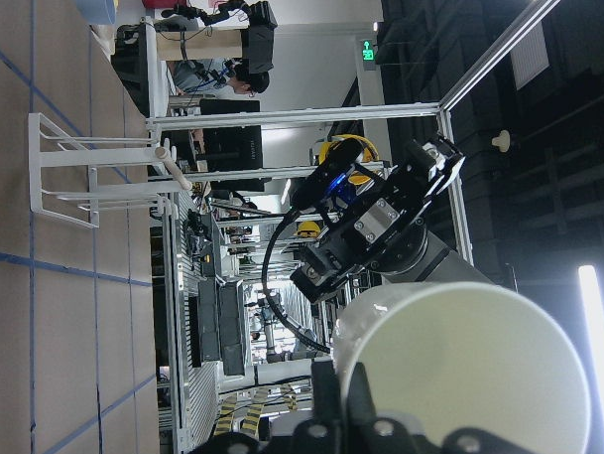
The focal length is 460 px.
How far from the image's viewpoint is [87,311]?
0.768 metres

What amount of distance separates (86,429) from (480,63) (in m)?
1.177

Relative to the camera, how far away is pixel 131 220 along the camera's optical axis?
1.098m

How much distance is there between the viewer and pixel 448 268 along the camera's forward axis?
481 mm

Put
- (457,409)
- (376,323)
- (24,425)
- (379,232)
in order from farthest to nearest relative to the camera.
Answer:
(24,425) > (379,232) > (457,409) > (376,323)

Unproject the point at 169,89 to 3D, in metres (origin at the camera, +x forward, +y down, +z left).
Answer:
(2.328, -0.694, 0.674)

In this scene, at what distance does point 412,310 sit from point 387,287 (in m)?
0.014

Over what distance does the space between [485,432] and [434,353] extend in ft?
0.281

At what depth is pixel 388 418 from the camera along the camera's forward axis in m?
0.117

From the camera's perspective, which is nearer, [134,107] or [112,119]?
[112,119]

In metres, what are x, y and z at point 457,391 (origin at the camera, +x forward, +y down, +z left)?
(0.190, 0.068, -0.064)

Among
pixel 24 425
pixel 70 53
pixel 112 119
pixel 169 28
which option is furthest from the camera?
pixel 169 28

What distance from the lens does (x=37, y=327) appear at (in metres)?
0.583

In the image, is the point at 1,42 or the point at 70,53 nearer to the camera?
the point at 1,42

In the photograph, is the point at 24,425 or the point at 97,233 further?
the point at 97,233

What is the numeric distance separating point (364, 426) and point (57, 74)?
77.1 centimetres

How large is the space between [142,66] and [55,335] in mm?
1691

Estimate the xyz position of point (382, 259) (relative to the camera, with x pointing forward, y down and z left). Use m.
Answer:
(0.378, 0.027, -0.066)

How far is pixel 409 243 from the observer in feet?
1.264

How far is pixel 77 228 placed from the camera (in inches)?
29.42

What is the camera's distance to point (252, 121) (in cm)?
135.7

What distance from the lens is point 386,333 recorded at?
19.0 cm

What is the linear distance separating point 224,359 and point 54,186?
145.7cm
